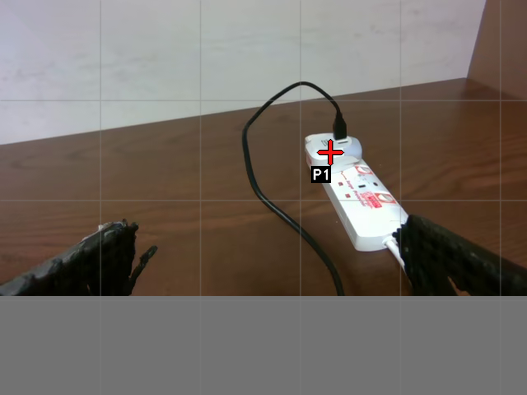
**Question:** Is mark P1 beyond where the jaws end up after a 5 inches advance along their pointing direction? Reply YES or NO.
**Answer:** YES

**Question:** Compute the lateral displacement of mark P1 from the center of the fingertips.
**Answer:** Right: 3.4 inches

